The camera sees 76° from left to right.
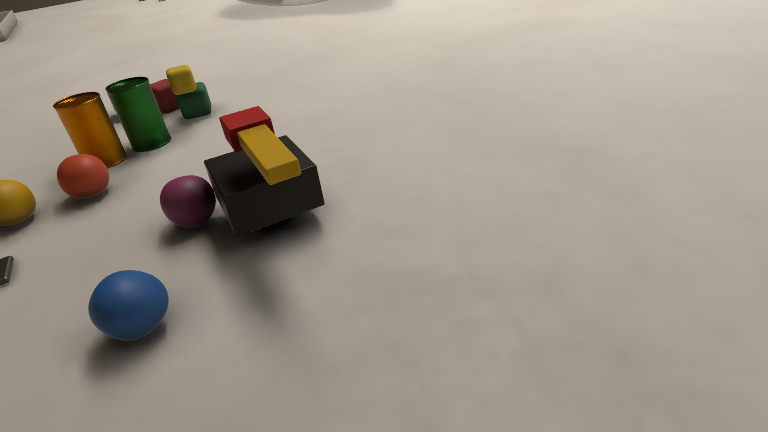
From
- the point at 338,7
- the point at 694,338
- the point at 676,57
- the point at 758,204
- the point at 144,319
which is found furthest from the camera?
the point at 338,7

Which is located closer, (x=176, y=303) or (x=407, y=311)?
(x=407, y=311)

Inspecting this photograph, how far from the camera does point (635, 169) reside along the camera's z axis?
1.842 feet

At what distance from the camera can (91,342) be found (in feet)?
1.42

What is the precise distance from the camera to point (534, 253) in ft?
1.51

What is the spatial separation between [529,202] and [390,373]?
0.26 meters

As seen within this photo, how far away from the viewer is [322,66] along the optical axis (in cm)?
103.8

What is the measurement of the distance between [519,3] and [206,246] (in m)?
1.12

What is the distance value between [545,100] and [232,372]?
23.68 inches

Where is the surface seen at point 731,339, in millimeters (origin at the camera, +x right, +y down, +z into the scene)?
(253, 90, 357)

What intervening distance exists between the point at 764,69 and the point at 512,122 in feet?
1.36

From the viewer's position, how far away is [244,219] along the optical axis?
1.634 ft

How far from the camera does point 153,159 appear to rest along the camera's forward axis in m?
0.74

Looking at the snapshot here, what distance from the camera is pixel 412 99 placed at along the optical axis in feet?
2.69

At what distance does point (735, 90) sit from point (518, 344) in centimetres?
59.0

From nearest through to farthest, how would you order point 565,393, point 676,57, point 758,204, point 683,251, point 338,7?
1. point 565,393
2. point 683,251
3. point 758,204
4. point 676,57
5. point 338,7

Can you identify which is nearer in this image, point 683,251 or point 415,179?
point 683,251

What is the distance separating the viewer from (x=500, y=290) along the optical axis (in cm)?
42.6

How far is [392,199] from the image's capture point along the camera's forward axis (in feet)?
1.87

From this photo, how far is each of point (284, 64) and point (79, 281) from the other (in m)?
0.71

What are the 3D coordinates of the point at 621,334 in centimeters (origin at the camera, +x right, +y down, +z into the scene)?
(18.0, 9.0, 37.2)

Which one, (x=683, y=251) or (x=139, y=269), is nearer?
(x=683, y=251)

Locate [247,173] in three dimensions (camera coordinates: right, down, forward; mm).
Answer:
(-143, -44, 512)
